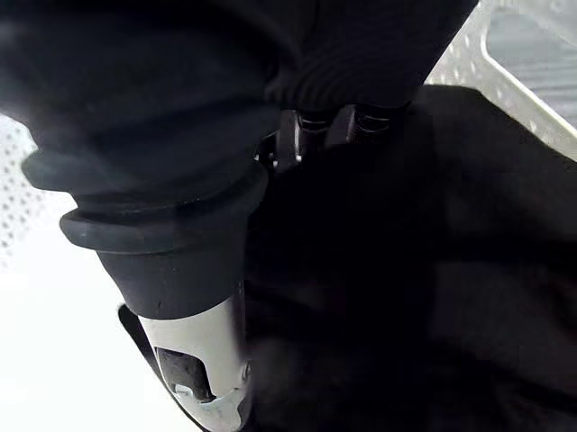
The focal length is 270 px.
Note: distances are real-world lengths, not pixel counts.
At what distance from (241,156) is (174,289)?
3.5 cm

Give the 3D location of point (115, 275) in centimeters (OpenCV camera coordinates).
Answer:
(-3.8, 1.1, 6.3)

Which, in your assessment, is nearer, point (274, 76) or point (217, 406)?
point (274, 76)

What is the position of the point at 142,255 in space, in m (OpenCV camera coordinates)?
(-0.031, 0.006, 0.061)

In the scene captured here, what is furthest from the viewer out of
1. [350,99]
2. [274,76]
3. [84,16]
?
[350,99]

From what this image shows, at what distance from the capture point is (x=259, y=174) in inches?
2.84

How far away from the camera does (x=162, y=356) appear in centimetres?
7.4

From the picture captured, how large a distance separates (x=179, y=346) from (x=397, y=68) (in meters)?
0.096

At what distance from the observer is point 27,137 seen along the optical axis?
0.247 metres

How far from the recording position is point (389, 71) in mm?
77

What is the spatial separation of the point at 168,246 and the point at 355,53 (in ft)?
0.217

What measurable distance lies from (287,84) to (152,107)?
32 mm

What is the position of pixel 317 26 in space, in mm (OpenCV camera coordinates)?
(8, -45, 61)

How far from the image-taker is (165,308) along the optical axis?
0.065 metres

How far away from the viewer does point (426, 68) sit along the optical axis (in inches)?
3.17

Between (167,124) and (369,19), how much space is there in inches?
2.05

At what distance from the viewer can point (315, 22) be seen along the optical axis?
6.0cm

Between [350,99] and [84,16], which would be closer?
[84,16]

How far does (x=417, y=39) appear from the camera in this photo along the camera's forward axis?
0.229ft

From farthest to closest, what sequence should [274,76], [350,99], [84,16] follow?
[350,99] > [274,76] > [84,16]

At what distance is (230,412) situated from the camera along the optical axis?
88mm

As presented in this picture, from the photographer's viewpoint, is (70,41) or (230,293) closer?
(70,41)

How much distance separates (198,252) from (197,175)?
1.8 centimetres
